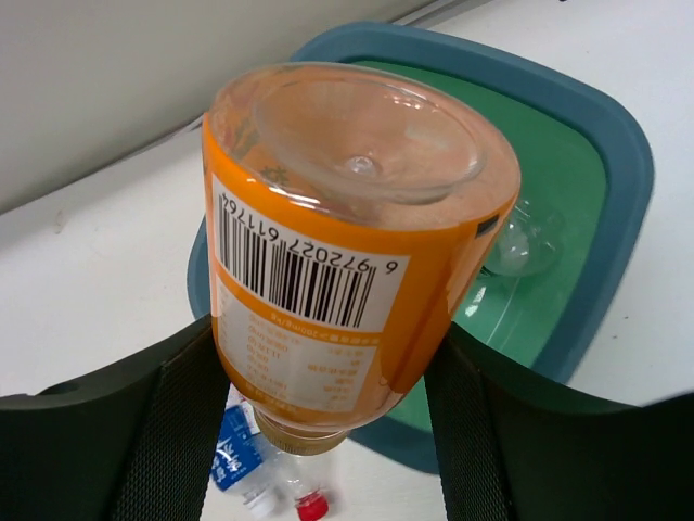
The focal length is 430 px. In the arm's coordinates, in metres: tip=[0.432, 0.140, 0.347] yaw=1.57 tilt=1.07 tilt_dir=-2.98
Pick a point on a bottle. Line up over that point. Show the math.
Bottle: at (345, 219)
Going straight down, the gripper lands at: (329, 314)
Offset right in the image: about 0.029 m
Offset up in the image: about 0.011 m
Image right, in the arm's axes = (cos(yaw), sin(yaw)) = (cos(1.57), sin(1.57)) = (0.001, 1.000)
Image up, in the arm's axes = (-sin(yaw), cos(yaw)) = (-1.000, 0.001)
Move = offset right * image right + offset up * image up = 0.029 * (0.001, 1.000) + 0.011 * (-1.000, 0.001) = (-0.011, 0.029) m
Target = tip + move = (0.432, 0.140) + (-0.011, 0.029) = (0.421, 0.169) m
Length of the move = sqrt((-0.011)^2 + 0.029^2) = 0.031 m
Lined up before the move (within 0.02 m)? 0.031 >= 0.02, so no
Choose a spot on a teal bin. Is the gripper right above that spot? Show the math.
Teal bin: at (581, 149)
Going straight down, the gripper lands at: (329, 314)
Offset right in the image: about 0.106 m
Offset up in the image: about 0.087 m
Image right, in the arm's axes = (cos(yaw), sin(yaw)) = (cos(1.57), sin(1.57)) = (0.001, 1.000)
Image up, in the arm's axes = (-sin(yaw), cos(yaw)) = (-1.000, 0.001)
Move = offset right * image right + offset up * image up = 0.106 * (0.001, 1.000) + 0.087 * (-1.000, 0.001) = (-0.087, 0.106) m
Target = tip + move = (0.432, 0.140) + (-0.087, 0.106) = (0.345, 0.246) m
Length of the move = sqrt((-0.087)^2 + 0.106^2) = 0.137 m
Lined up (within 0.02 m)? 0.137 >= 0.02, so no
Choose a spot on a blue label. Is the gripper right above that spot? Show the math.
Blue label: at (236, 458)
Going straight down, the gripper lands at: (329, 314)
Offset right in the image: about -0.194 m
Offset up in the image: about -0.135 m
Image right, in the arm's axes = (cos(yaw), sin(yaw)) = (cos(1.57), sin(1.57)) = (0.001, 1.000)
Image up, in the arm's axes = (-sin(yaw), cos(yaw)) = (-1.000, 0.001)
Move = offset right * image right + offset up * image up = -0.194 * (0.001, 1.000) + (-0.135) * (-1.000, 0.001) = (0.135, -0.194) m
Target = tip + move = (0.432, 0.140) + (0.135, -0.194) = (0.567, -0.054) m
Length of the move = sqrt(0.135^2 + (-0.194)^2) = 0.236 m
Lined up (within 0.02 m)? 0.236 >= 0.02, so no
